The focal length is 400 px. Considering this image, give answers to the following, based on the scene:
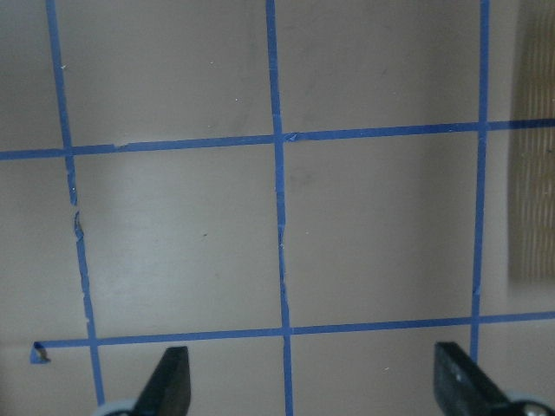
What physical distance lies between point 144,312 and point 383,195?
0.330 metres

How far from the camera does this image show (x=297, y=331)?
51.4cm

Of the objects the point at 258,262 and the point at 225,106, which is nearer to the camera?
the point at 225,106

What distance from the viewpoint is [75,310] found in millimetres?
507

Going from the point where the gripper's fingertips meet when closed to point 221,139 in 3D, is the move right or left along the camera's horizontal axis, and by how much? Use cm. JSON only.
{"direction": "left", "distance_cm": 7.9}

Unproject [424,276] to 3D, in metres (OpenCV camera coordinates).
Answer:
(0.180, 0.086, 0.502)

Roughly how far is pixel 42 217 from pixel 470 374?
50.2cm

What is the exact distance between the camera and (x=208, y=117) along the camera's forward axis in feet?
1.529

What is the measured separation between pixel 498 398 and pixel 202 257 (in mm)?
416

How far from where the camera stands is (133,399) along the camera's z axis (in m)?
0.529

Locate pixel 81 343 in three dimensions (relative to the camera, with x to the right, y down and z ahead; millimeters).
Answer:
(-253, 174, 515)

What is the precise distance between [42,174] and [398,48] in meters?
0.438

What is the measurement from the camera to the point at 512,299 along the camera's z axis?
0.508 meters

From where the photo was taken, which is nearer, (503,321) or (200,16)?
(200,16)

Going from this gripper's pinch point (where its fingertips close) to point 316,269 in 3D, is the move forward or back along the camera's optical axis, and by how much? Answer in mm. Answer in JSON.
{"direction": "forward", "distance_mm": 339}

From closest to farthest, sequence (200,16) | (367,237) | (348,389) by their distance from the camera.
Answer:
(200,16) → (367,237) → (348,389)

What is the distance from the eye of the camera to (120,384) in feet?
1.723

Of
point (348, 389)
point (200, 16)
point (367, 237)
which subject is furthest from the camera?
point (348, 389)

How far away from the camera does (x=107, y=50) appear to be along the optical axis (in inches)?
17.81

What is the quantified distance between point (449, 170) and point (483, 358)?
252mm

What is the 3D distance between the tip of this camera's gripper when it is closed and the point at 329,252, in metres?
0.339

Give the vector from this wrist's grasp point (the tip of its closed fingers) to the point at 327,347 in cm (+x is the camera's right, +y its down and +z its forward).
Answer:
(5.0, 12.1, 35.7)

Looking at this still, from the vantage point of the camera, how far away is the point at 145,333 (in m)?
0.513

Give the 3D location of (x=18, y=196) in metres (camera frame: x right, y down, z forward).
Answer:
(-0.312, -0.014, 0.481)

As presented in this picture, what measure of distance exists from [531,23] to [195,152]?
40.8 centimetres

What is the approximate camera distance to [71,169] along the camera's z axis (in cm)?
47.6

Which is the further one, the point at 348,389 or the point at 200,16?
the point at 348,389
